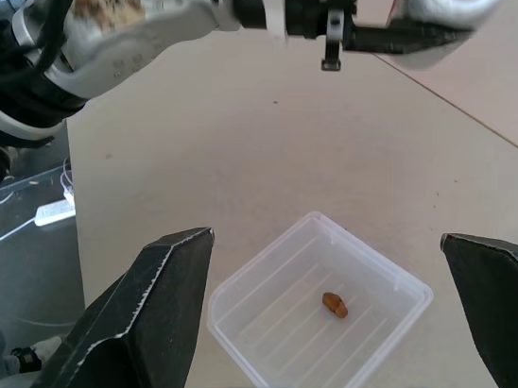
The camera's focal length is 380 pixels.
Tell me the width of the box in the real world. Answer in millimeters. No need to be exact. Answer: 118 millimeters.
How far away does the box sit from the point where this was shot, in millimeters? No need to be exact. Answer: 280 millimeters.
